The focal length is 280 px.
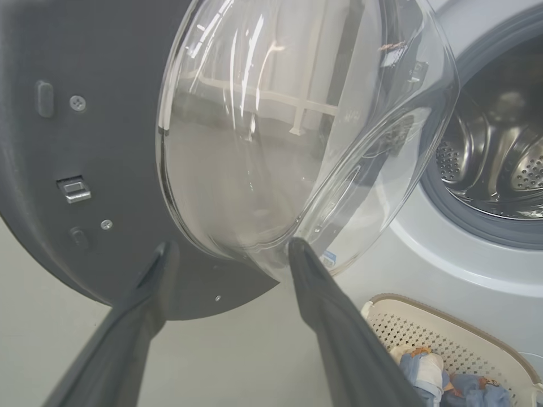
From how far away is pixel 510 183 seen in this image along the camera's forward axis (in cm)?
67.6

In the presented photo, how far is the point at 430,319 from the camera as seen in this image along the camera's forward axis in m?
0.547

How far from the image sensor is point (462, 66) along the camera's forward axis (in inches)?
14.73

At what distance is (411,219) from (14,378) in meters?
0.736

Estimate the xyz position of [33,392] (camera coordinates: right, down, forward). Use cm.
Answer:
(-39.6, 31.7, 41.3)

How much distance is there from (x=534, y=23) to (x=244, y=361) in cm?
65.7

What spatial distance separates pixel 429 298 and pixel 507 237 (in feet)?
0.561

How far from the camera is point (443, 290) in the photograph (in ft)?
1.738

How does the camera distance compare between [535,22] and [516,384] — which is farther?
[516,384]

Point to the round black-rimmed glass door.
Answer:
[218,141]

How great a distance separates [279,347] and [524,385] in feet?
1.320

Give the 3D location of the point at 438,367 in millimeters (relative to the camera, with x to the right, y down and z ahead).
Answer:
(276, 273, 488)

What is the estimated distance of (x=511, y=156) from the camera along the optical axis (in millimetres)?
654

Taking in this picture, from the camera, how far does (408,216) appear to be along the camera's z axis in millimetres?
509

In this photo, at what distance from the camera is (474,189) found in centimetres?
71.3

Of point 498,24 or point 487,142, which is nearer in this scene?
point 498,24

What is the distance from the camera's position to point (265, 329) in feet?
1.953

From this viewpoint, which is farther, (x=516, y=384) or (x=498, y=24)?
(x=516, y=384)
